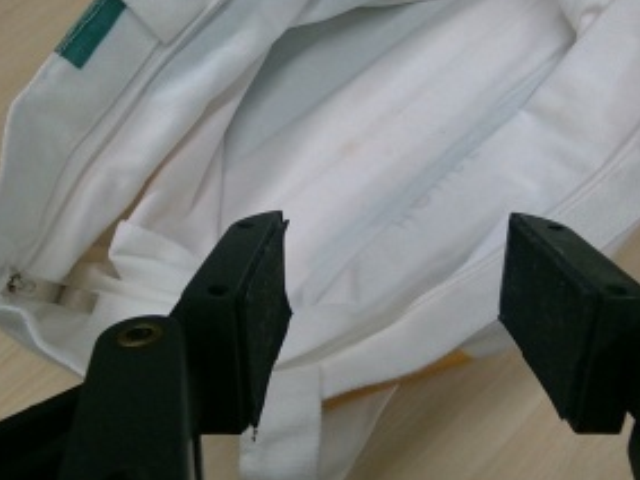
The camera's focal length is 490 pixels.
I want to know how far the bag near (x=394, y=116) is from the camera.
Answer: roughly 24.7 centimetres
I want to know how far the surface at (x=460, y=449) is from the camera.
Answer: roughly 18.8 centimetres
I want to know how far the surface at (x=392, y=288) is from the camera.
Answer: roughly 18.2 centimetres
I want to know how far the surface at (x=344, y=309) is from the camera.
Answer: roughly 17.9 centimetres
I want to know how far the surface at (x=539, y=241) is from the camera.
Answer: roughly 9.3 centimetres
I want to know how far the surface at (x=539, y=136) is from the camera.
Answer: roughly 20.8 centimetres
